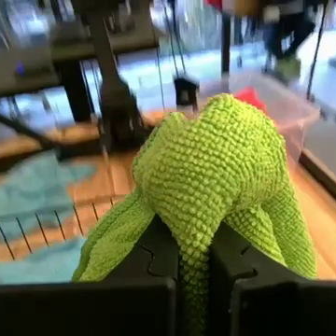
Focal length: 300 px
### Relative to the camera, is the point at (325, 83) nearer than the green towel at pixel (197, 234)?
no

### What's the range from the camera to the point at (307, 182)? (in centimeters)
62.7 cm

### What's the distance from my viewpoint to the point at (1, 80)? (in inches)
43.9 in

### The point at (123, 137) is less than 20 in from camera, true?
no

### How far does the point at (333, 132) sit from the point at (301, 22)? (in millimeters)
1105 mm

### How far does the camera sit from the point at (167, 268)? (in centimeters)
6.3 cm

